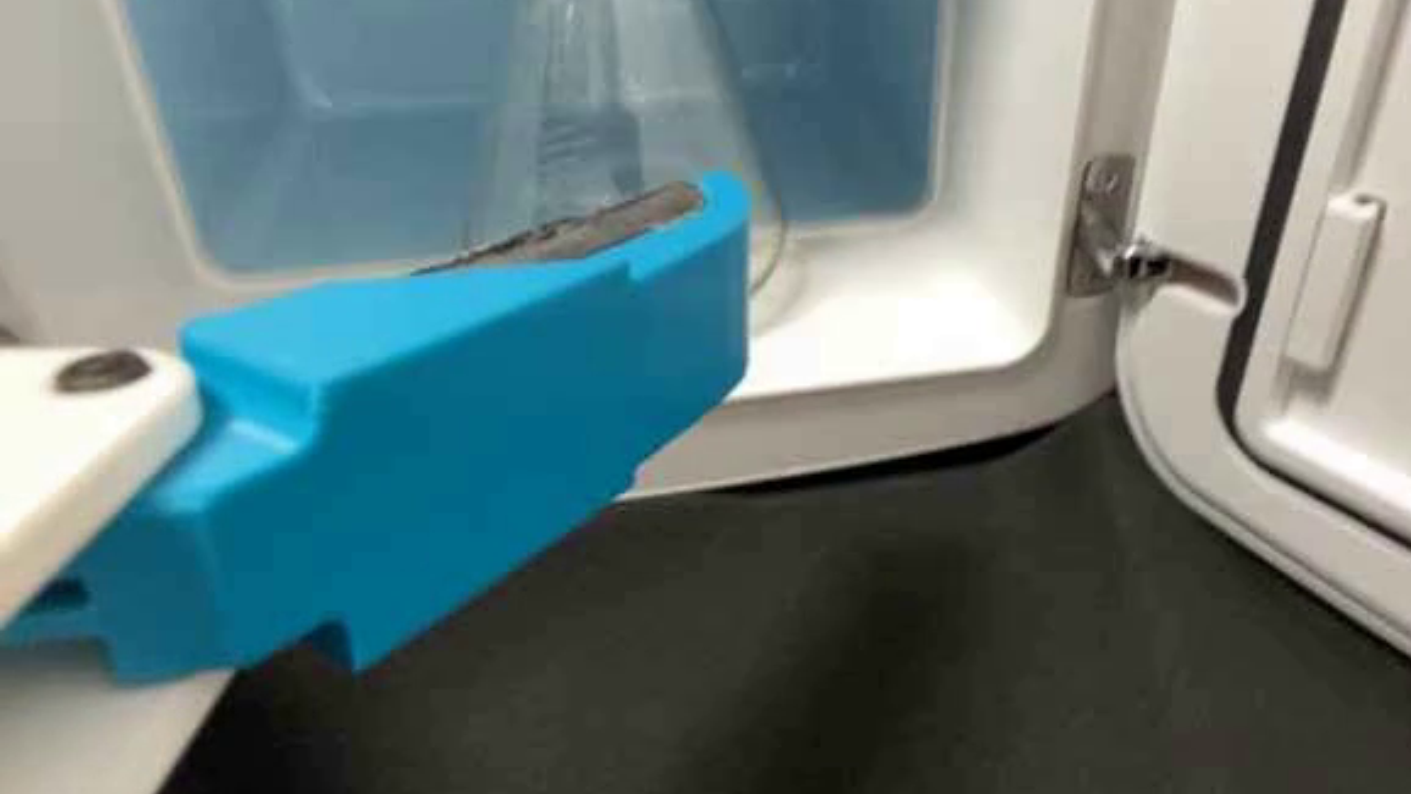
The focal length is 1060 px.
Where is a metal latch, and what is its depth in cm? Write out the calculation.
Location: (1104, 262)
Opposite edges: (1095, 160), (1122, 284)
Size in the image = √((1122 − 1095)² + (284 − 160)²) = 127 px
True size ≈ 2.8 cm
Distance = focal length × true size ÷ size in the image = 1060 × 2.8 ÷ 127 = 23.4 cm
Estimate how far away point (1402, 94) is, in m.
0.179
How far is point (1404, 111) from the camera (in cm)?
18.0
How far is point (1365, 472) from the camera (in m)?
0.201
